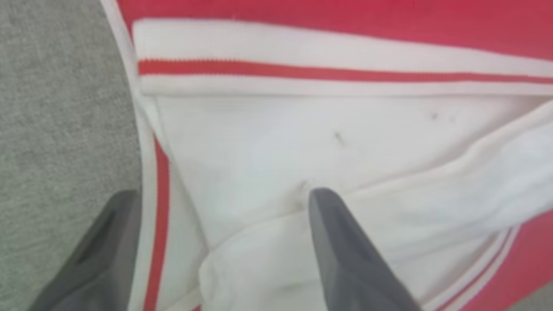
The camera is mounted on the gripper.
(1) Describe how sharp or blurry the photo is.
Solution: Soft and somewhat blurry
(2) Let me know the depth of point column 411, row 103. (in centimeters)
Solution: About 14.1 cm.
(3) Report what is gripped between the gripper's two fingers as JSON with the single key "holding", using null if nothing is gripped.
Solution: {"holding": null}
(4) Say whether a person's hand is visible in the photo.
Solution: No
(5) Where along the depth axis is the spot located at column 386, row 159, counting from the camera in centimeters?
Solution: About 13.7 cm.
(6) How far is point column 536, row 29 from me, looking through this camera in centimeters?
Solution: About 16.9 cm.
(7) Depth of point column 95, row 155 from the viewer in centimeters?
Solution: About 12.3 cm.
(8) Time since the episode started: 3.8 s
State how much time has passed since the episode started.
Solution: 3.8 s
